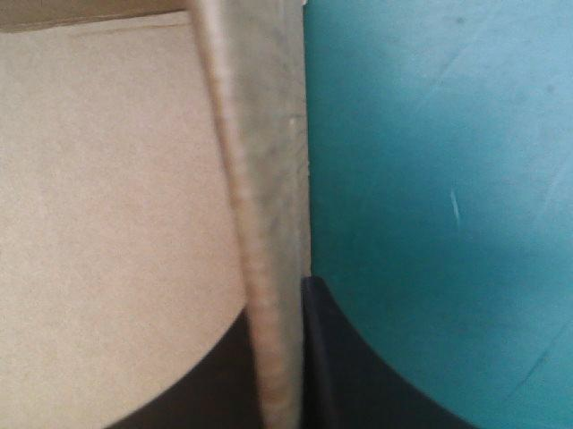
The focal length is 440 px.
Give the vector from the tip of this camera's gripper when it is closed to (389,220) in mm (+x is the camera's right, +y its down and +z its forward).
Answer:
(33, -23, 24)

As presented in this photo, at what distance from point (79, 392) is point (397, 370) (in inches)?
5.40

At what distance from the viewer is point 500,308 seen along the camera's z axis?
0.140 metres

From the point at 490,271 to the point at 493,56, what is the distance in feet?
0.213

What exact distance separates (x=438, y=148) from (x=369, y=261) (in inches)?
1.72

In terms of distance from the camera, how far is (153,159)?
16.4 centimetres

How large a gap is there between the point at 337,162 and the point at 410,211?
0.029 m

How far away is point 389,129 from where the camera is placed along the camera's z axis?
0.142m

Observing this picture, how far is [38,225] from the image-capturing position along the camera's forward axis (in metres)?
0.182

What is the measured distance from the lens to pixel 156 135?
0.530 ft

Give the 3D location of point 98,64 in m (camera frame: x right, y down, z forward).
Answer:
(-0.068, -0.047, 0.161)

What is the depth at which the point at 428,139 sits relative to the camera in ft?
0.455

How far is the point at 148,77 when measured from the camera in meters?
0.158

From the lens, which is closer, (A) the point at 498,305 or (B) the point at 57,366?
(A) the point at 498,305

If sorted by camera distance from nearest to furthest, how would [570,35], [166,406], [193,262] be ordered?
[166,406] → [570,35] → [193,262]

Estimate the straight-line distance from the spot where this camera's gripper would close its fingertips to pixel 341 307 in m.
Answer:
0.041

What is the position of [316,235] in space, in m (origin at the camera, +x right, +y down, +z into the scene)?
(0.011, 0.015, 0.156)

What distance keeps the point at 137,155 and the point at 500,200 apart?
0.125m

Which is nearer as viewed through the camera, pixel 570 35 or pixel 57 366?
pixel 570 35

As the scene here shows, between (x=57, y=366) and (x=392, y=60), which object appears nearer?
(x=392, y=60)

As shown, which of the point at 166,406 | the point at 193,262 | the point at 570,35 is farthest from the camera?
the point at 193,262

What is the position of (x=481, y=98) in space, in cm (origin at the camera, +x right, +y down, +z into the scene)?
(5.8, -2.8, 13.2)

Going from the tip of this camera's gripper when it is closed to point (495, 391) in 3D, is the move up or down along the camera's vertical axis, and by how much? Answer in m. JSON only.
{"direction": "down", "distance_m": 0.032}

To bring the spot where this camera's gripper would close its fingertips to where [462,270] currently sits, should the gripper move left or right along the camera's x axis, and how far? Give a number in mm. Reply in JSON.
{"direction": "right", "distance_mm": 55}

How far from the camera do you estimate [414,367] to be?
153 mm

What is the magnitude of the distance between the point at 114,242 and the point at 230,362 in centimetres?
11.4

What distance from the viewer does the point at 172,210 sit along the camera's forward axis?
166 mm
